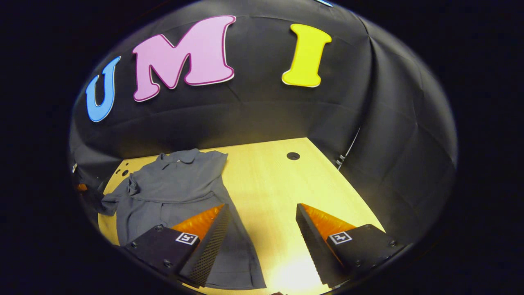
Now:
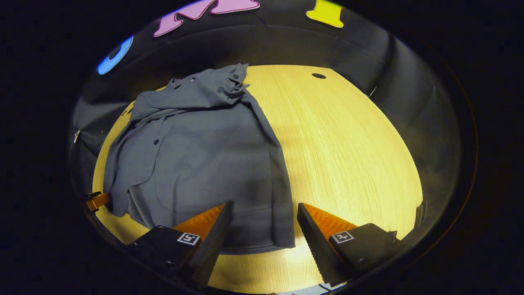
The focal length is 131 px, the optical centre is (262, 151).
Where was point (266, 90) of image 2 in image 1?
[244, 186]
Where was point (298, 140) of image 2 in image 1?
[268, 239]
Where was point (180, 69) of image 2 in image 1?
[167, 145]
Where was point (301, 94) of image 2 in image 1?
[274, 189]
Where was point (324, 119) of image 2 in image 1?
[292, 215]
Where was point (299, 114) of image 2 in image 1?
[270, 215]
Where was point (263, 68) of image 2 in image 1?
[242, 150]
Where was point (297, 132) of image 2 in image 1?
[268, 232]
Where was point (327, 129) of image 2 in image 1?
[292, 225]
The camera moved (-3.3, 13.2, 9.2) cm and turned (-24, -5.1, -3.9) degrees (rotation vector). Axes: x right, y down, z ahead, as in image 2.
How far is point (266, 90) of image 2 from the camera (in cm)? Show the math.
Match in image 1: (244, 186)
Lens distortion: too large to triangulate
Estimated depth ≈ 30.9 cm
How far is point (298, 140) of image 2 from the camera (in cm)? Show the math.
Match in image 1: (268, 239)
Lens distortion: too large to triangulate
Estimated depth ≈ 20.9 cm
